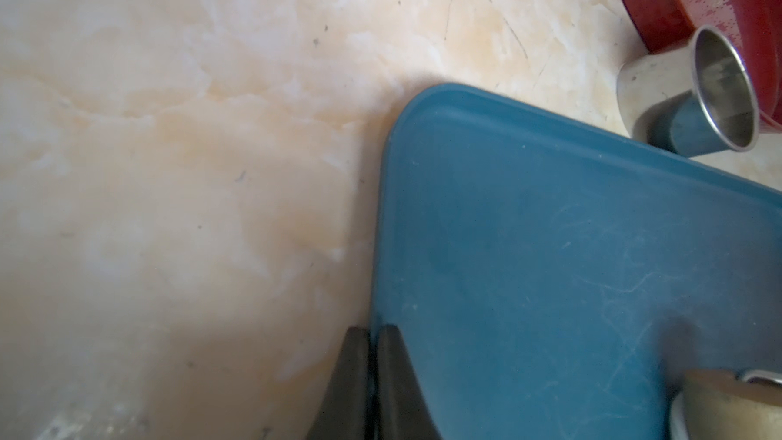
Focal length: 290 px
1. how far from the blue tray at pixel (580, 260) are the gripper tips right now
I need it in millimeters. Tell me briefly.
The distance from the fingertips to the blue tray at pixel (580, 260) is 109 mm.
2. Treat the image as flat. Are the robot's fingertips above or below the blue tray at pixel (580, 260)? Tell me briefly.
In the image, the robot's fingertips are below the blue tray at pixel (580, 260).
